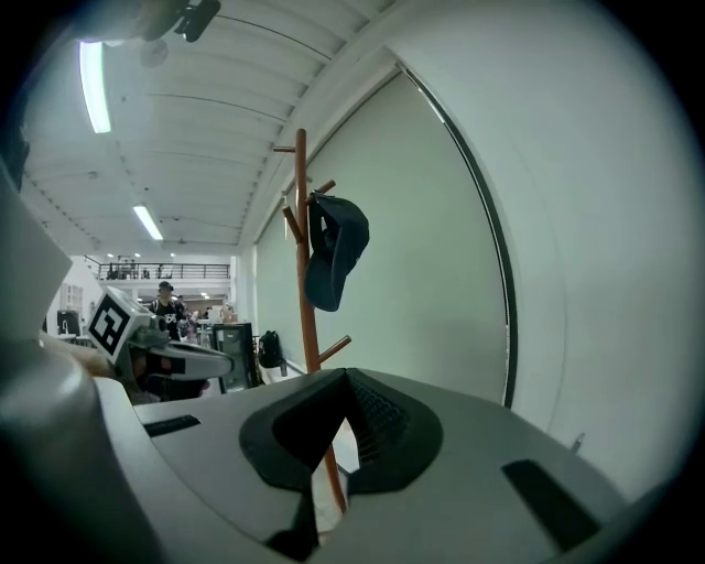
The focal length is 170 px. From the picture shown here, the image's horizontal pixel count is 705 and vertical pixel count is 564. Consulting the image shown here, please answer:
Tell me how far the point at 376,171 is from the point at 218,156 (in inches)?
83.00

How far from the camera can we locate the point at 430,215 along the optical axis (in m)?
0.63

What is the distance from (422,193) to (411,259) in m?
0.30

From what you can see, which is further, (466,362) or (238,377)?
(238,377)

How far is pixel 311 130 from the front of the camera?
4.169 feet

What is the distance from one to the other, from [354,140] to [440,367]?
1.43 meters

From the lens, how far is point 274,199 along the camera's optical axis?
2314 mm

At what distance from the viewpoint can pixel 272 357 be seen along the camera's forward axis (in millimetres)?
2191

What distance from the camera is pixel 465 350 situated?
0.54m

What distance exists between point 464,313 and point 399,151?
824mm

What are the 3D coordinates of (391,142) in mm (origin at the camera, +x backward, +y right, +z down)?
(-739, 211, -761)

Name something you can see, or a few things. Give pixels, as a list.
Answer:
- cap [337,248]

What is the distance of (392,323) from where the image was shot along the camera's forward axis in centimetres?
77.8

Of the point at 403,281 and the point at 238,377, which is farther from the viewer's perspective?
the point at 238,377

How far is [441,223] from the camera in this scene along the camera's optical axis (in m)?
0.60

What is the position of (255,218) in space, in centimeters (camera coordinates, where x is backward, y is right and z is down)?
(-294.5, -196.2, -127.8)

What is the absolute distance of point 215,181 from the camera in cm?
179.2

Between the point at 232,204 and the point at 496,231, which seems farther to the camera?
the point at 232,204
